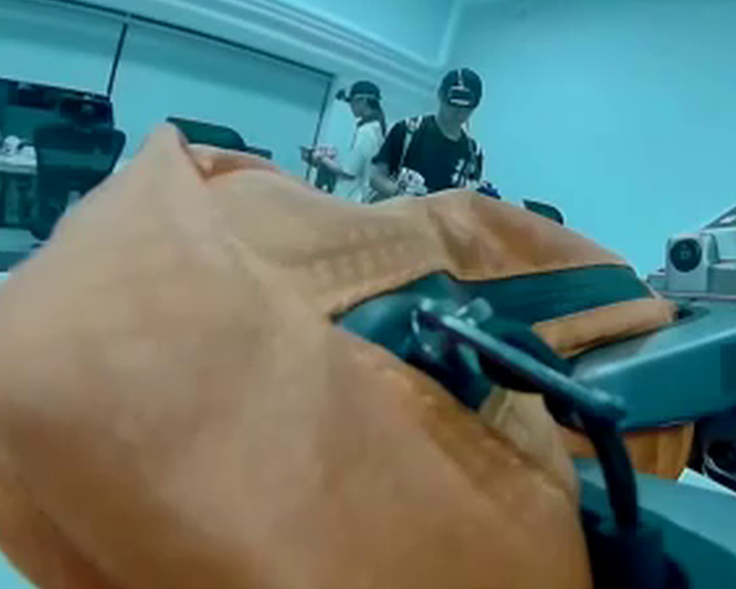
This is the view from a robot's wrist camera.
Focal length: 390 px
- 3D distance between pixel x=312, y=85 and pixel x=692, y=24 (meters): 2.98
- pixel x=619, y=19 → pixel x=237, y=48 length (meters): 2.90
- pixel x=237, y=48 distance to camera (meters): 2.99
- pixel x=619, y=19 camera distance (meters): 1.80
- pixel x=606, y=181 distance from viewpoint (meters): 1.94
